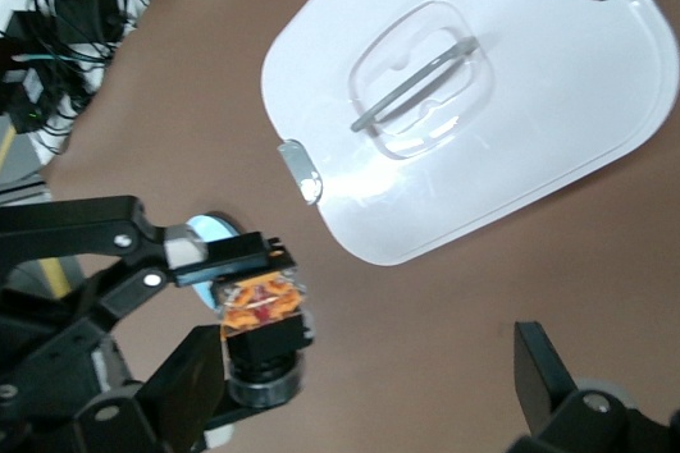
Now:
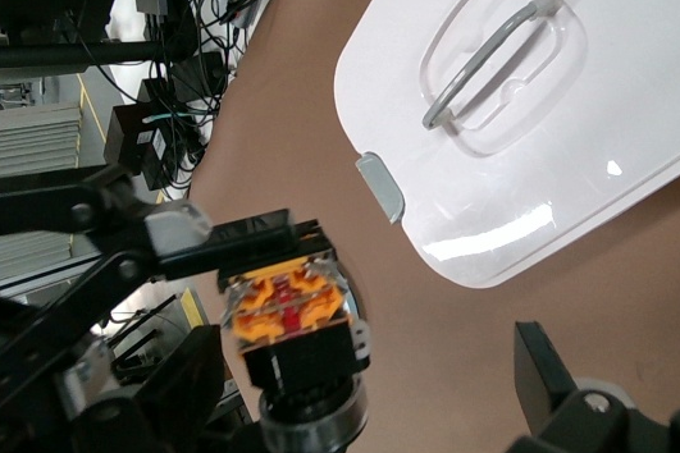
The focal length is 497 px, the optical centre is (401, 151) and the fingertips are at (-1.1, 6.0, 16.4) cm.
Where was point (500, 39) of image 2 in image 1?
[429, 70]
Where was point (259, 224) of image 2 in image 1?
[243, 245]
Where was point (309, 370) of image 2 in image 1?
[272, 347]
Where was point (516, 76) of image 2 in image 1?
[434, 97]
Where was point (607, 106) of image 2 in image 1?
[503, 135]
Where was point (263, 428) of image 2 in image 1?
[230, 384]
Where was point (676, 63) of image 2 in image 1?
[556, 111]
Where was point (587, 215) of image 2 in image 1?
[477, 217]
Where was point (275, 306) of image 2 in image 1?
[254, 304]
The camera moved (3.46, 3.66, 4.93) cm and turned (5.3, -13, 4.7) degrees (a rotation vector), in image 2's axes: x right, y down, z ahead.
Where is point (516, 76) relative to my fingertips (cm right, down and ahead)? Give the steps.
Same point in image 1: (434, 97)
Lens distortion: small
Corrected for the turn = (434, 97) rotated by (-5.3, 13, -4.7) degrees = (548, 135)
Shift in y = 135 - 76 = 59 px
Pixels from centre = 135 - 151 = -16 px
Depth = (focal length × move down - pixels from centre × move ahead) / shift = (497 × 3.66 - (-16) × 4.93) / 59 = (1819.02 - (-78.88)) / 59 = 1897.9 / 59 = 32.2 cm
Right of the camera = (x - centre x) × depth / focal length = (516 - 401) × 32.2 / 497 = 7.5 cm
Down from the camera = (y - centre y) × depth / focal length = (76 - 151) × 32.2 / 497 = -4.9 cm
Offset = (right, down, depth) - fingertips = (7.5, -4.9, 32.2) - (-1.1, 6.0, 16.4) = (8.6, -10.9, 15.8) cm
Would closing now pinch that exact spot? no
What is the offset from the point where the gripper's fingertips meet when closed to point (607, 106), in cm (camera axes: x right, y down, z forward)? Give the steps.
Same point in image 1: (503, 135)
Lens distortion: small
Corrected for the turn = (503, 135) rotated by (-5.3, 13, -4.7) degrees = (629, 168)
Shift in y = 168 - 106 = 62 px
Pixels from centre = 168 - 151 = 17 px
Depth = (focal length × move down - pixels from centre × move ahead) / shift = (497 × 3.66 - 17 × 4.93) / 62 = (1819.02 - 83.81) / 62 = 1735.21 / 62 = 28.0 cm
Right of the camera = (x - centre x) × depth / focal length = (607 - 401) × 28.0 / 497 = 11.6 cm
Down from the camera = (y - centre y) × depth / focal length = (106 - 151) × 28.0 / 497 = -2.5 cm
Offset = (right, down, depth) - fingertips = (11.6, -2.5, 28.0) - (-1.1, 6.0, 16.4) = (12.7, -8.5, 11.6) cm
Would closing now pinch that exact spot? no
